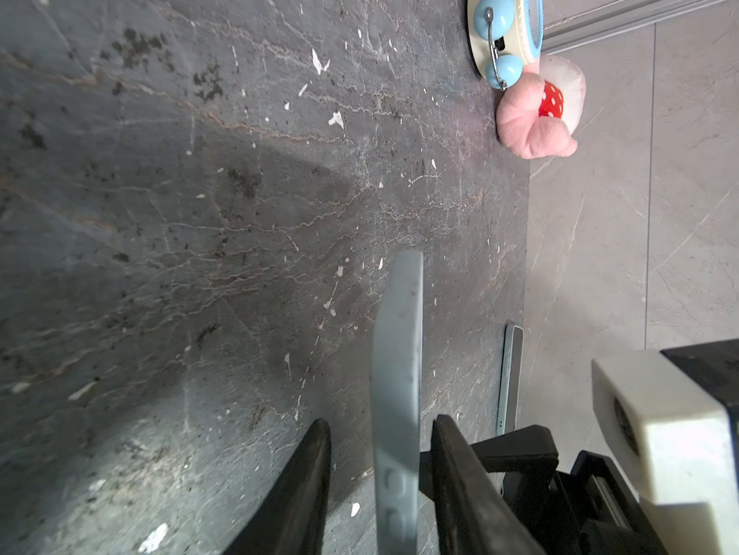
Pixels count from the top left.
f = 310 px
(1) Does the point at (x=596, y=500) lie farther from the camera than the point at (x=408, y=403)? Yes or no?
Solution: Yes.
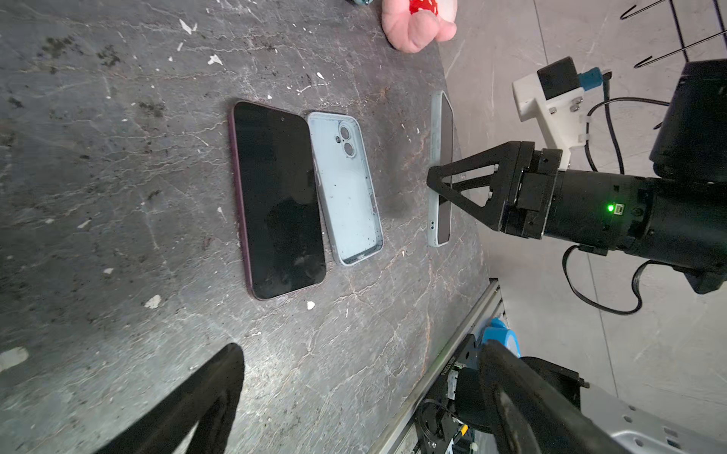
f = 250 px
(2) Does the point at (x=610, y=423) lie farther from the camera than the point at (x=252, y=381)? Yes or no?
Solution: Yes.
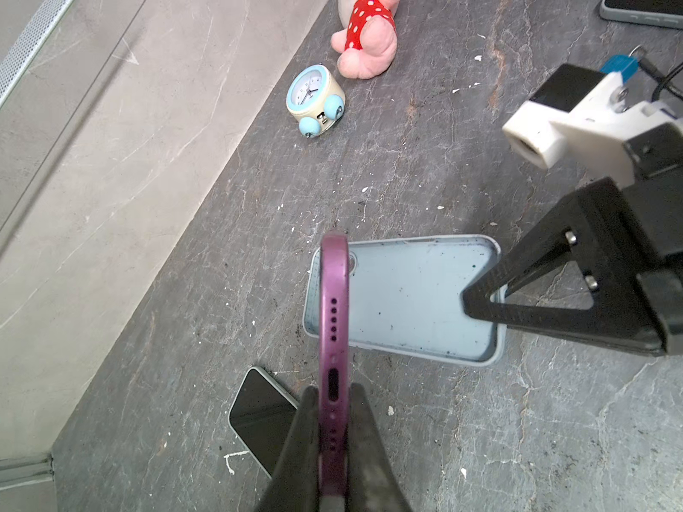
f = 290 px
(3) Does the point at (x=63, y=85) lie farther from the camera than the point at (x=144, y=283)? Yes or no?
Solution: No.
